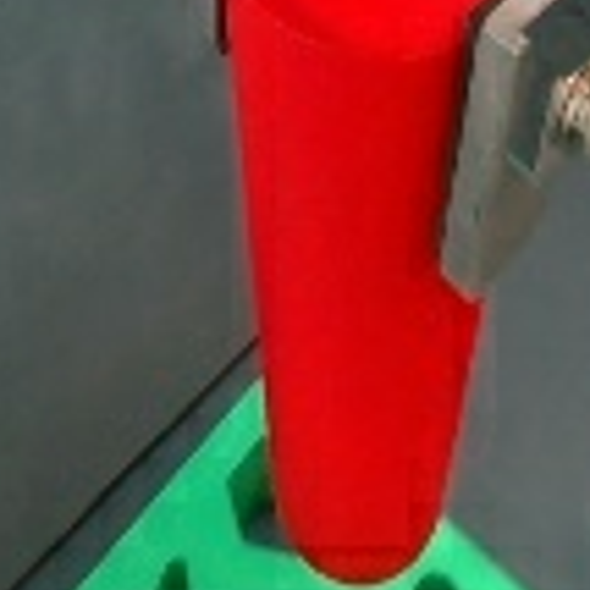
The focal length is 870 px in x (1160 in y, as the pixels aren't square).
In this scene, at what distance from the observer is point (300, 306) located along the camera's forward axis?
5.95 inches

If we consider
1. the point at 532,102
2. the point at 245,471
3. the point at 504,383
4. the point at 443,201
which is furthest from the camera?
the point at 504,383

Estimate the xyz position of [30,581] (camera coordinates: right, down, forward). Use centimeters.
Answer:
(-13.7, 11.1, 44.8)

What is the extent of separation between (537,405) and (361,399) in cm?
37.0

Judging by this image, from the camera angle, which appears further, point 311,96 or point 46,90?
point 46,90

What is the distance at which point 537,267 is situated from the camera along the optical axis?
1.848 ft

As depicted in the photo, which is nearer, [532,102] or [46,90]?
[532,102]

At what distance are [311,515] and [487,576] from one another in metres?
0.222

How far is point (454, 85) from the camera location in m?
0.116

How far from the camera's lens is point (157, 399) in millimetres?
486

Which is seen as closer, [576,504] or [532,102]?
[532,102]

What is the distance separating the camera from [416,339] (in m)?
0.153

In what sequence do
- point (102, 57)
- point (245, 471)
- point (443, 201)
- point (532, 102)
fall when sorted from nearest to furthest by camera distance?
point (532, 102) < point (443, 201) < point (245, 471) < point (102, 57)

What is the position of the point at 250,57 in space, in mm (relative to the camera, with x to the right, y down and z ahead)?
(-6, -26, 124)

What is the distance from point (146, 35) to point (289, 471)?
330 mm

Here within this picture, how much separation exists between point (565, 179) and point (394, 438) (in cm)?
47.2

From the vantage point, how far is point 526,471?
485 millimetres

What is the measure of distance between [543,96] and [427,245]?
0.036 metres

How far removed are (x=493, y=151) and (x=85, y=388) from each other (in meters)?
0.381

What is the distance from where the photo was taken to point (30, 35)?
1.481 ft

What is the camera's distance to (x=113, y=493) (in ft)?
1.555

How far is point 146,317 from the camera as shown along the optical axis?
0.483 metres

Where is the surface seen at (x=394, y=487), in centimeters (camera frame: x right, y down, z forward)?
(2.2, 3.2, 18.9)
